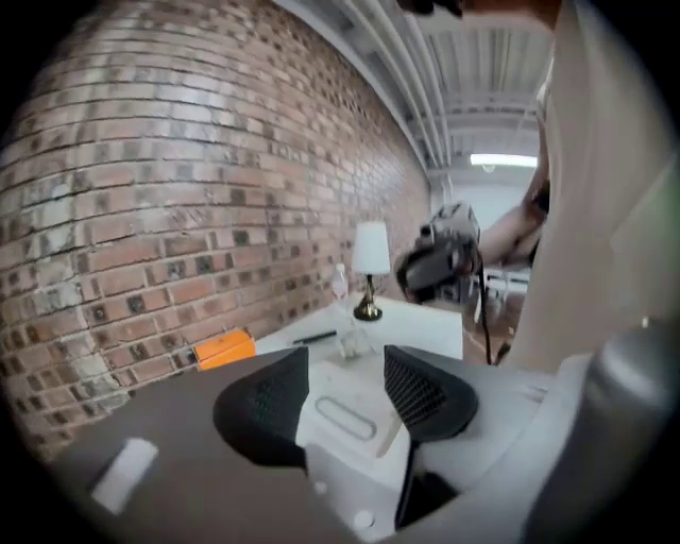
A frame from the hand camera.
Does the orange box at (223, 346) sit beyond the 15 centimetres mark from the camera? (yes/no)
yes
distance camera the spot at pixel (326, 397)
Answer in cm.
30.5 centimetres
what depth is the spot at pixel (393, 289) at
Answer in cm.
146.3 centimetres
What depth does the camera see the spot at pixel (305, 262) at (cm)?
63.4 centimetres
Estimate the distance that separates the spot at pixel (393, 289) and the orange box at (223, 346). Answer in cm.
137.8 centimetres
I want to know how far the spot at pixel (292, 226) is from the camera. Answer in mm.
562 millimetres
